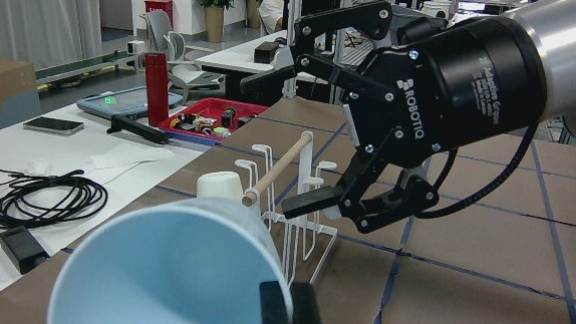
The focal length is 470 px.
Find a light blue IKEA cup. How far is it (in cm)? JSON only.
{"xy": [165, 280], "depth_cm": 20.2}
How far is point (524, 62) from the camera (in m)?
0.264
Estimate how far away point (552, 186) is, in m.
0.995
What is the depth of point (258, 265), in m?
0.202
